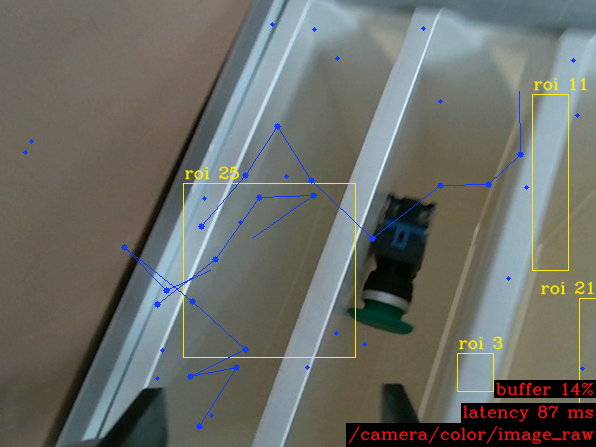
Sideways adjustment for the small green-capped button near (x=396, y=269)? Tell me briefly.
59 millimeters to the right to line up with the small green-capped button near (x=396, y=269).
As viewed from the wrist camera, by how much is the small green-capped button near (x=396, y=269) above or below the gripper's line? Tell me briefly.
Approximately 36 millimeters up.
